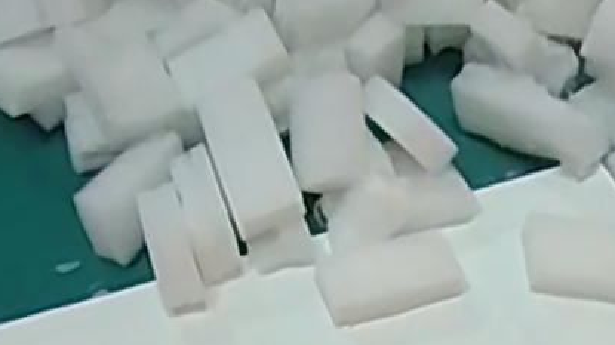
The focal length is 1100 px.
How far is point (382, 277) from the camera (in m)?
0.38
